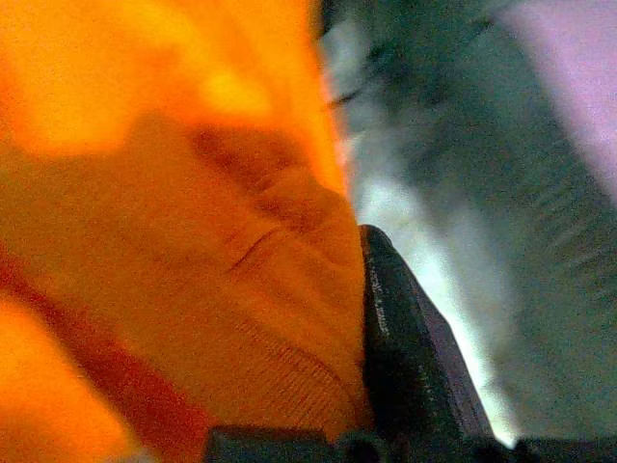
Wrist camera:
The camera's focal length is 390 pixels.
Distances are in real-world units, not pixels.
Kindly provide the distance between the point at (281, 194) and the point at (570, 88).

It's about 18.5 inches.

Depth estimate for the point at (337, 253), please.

Somewhere near 2.8 inches.

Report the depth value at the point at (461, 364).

The camera is 2.9 inches from the point at (461, 364).

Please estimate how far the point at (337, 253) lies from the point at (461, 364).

My estimate is 1.2 inches.

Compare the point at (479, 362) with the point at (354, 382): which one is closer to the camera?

The point at (354, 382), it seems.

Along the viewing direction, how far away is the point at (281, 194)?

3.3 inches from the camera.

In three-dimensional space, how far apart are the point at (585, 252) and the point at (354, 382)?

They're about 19.1 inches apart.

